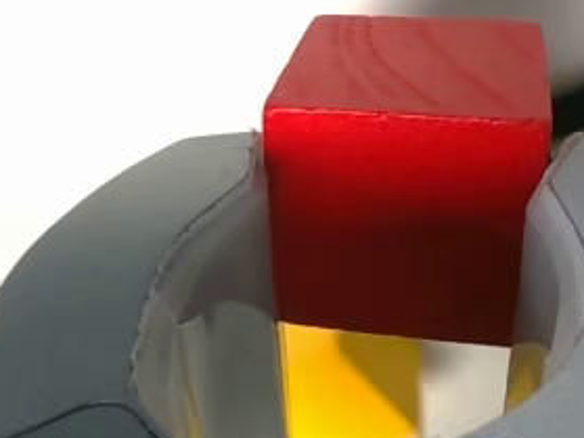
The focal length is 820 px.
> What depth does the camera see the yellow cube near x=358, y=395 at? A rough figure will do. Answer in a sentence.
The distance between the lens and the yellow cube near x=358, y=395 is 22 cm.
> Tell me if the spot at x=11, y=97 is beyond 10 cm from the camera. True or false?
true
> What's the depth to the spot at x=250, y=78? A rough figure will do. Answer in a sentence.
The estimated depth of the spot at x=250, y=78 from the camera is 22 cm.
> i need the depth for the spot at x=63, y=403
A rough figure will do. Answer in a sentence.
In this image, the depth of the spot at x=63, y=403 is roughly 8 cm.
